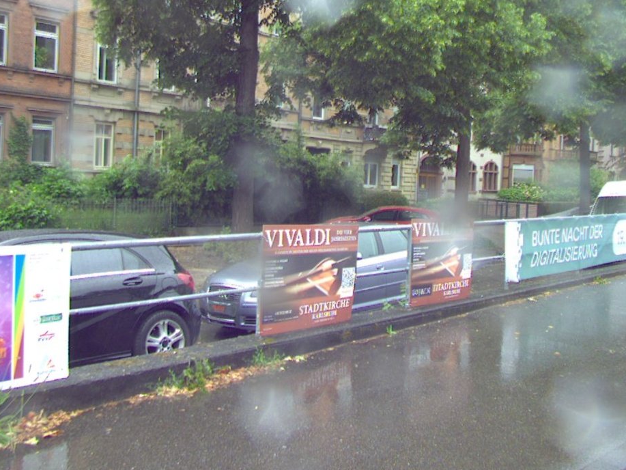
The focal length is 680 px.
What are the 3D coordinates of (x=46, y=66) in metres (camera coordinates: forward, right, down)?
(25.85, -10.64, -6.46)

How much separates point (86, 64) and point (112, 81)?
137 centimetres

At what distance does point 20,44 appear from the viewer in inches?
966

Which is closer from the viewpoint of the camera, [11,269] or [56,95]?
[11,269]

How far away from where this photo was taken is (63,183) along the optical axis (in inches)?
884

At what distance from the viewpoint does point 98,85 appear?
27195 mm

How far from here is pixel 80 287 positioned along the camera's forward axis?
6.08 meters

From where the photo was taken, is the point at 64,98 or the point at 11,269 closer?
the point at 11,269

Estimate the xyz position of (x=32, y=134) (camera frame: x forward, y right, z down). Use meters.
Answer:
(25.82, -11.16, -3.79)

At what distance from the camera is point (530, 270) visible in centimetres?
869

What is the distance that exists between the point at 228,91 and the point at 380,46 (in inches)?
252

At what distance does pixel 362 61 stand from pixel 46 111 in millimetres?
17264

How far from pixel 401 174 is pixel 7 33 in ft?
87.3

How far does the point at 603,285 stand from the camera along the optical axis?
389 inches

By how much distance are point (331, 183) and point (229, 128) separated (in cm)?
1307

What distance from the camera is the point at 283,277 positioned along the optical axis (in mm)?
5469

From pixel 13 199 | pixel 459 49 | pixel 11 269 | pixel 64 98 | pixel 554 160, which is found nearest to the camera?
pixel 11 269

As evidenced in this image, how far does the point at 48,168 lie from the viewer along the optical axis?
2273 cm

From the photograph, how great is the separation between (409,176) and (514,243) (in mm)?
36675

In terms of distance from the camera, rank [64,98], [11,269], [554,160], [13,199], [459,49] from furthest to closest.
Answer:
1. [554,160]
2. [64,98]
3. [13,199]
4. [459,49]
5. [11,269]

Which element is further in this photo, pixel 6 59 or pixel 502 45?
pixel 6 59

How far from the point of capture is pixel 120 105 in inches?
1095

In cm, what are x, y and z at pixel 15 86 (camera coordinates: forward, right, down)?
(2455, -1135, -540)
